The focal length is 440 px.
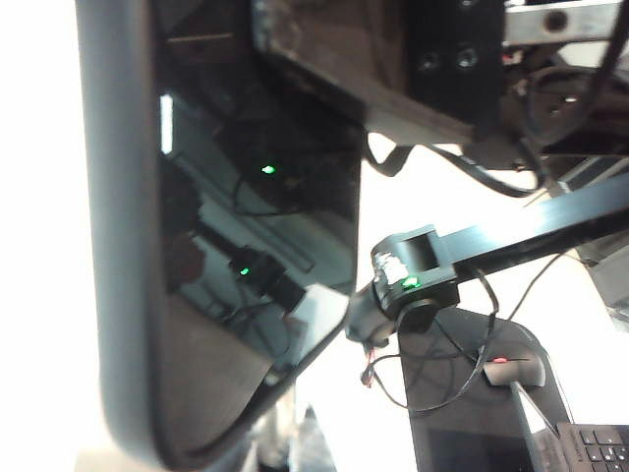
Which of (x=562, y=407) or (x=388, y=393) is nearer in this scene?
(x=388, y=393)

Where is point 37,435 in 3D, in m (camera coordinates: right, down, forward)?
(-0.192, 0.133, 0.300)

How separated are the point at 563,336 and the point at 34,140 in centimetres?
88.0

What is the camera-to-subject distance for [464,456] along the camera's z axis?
539 millimetres

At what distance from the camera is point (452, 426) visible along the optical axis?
558 mm

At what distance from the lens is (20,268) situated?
1.164 ft

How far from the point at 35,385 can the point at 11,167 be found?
0.199m

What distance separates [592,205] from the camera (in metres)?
0.464

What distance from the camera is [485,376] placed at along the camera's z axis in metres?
0.650

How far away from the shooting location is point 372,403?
1.701ft

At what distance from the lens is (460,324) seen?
0.684 meters

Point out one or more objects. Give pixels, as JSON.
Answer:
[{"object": "phone", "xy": [226, 265]}]

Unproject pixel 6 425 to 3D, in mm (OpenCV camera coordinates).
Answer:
(-209, 124, 293)

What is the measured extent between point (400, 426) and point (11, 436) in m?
0.383

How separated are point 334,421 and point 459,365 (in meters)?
0.236

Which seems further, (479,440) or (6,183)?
(479,440)

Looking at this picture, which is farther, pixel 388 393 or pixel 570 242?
pixel 388 393

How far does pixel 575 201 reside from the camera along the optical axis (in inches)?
18.61
